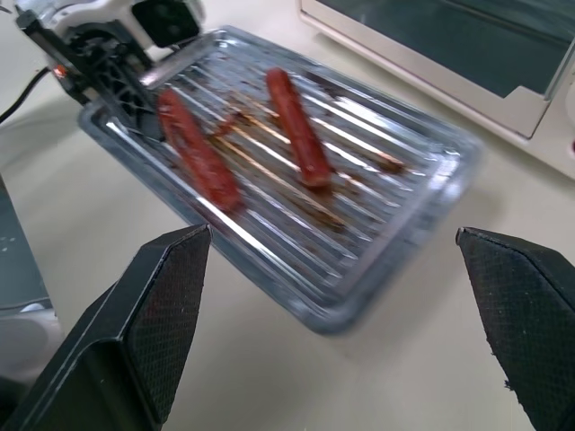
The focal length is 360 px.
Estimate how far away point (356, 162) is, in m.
0.26
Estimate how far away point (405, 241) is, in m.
0.22
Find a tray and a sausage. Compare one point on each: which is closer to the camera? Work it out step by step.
Tray: at (322, 251), depth ≈ 22.5 cm
Sausage: at (306, 144), depth ≈ 25.8 cm
Compare the depths: 22.5 < 25.8
Closer: tray
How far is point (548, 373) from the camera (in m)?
0.06
